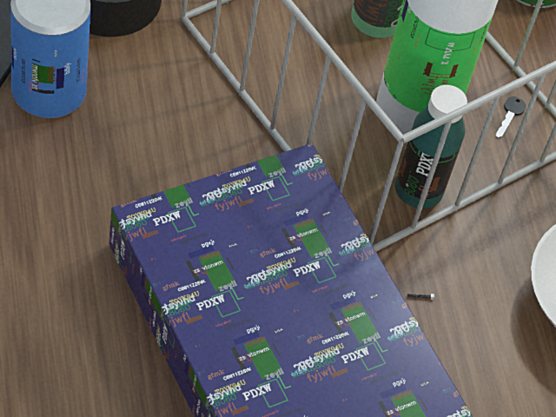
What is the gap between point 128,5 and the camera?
1.53 m

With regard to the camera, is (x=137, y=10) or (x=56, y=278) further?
(x=137, y=10)

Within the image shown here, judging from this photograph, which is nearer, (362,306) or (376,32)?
(362,306)

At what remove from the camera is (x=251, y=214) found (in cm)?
140.2

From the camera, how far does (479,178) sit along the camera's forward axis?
4.996ft

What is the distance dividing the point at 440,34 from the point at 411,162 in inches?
4.47

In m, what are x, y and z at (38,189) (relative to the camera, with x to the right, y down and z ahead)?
(-0.205, -0.016, 1.458)

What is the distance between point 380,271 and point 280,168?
0.416ft

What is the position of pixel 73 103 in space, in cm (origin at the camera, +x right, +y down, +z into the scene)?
(-18.0, -9.2, 149.4)

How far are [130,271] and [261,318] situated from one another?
123mm

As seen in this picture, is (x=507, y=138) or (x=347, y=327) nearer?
(x=347, y=327)

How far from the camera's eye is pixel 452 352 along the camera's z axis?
4.650 feet

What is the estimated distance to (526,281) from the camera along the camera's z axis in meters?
1.47

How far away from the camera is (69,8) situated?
141.6cm

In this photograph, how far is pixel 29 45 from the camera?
1.42 meters

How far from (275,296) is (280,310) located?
0.043 ft

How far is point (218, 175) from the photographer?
141.9 cm

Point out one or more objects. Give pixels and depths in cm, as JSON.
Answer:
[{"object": "bottle", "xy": [427, 148], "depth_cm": 142.8}, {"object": "can", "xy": [49, 55], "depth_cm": 142.5}]
